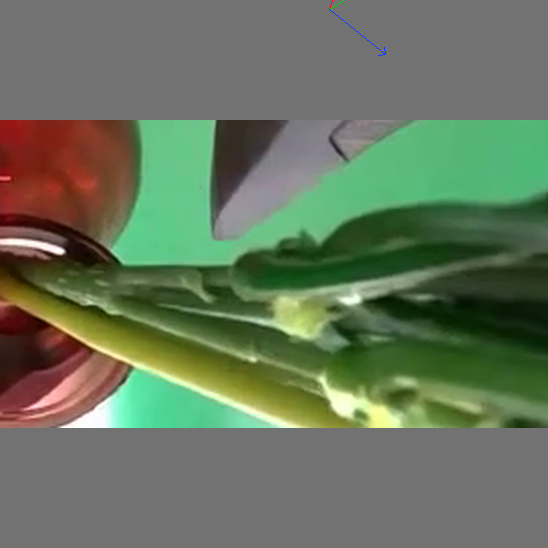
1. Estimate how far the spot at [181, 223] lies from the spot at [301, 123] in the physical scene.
15.7 cm.
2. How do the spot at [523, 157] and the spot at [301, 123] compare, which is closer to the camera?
The spot at [301, 123].
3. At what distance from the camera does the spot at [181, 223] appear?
22.2 cm.
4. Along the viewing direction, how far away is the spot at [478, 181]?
23.0 cm.
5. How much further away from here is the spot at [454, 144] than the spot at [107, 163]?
8.4 cm.
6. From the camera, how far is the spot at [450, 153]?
22.0 cm.
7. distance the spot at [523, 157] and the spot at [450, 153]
2.3 cm.
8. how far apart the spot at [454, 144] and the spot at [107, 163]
12.3 cm.
